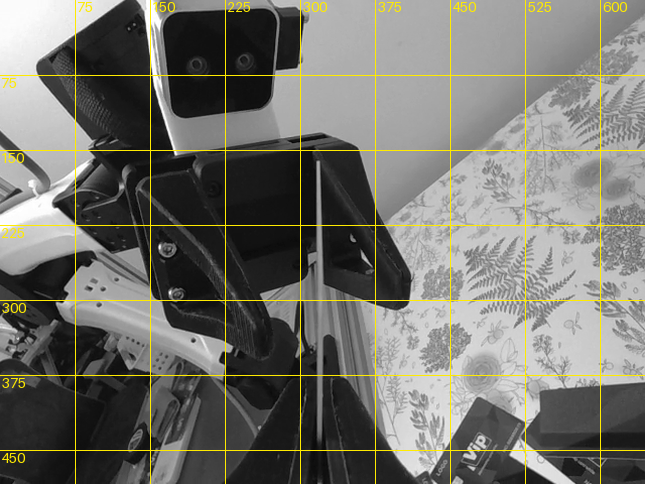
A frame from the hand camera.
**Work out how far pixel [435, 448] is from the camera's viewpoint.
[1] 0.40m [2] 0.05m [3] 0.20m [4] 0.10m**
[1] 0.40m

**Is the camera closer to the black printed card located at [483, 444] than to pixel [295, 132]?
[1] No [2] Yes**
[2] Yes

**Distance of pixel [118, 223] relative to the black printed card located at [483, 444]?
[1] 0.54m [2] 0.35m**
[2] 0.35m

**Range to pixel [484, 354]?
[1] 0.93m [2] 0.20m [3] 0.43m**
[3] 0.43m

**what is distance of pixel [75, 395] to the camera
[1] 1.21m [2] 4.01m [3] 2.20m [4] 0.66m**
[3] 2.20m

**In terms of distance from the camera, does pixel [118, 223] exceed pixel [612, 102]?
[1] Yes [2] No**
[2] No

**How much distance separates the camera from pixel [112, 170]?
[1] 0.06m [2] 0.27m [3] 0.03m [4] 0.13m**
[2] 0.27m

